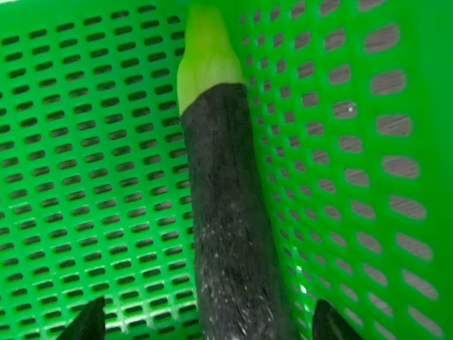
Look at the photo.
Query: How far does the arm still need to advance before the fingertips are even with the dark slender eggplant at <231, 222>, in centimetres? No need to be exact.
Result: 2 centimetres
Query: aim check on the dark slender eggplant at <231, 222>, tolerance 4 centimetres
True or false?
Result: True
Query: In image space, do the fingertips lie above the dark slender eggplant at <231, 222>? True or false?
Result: False
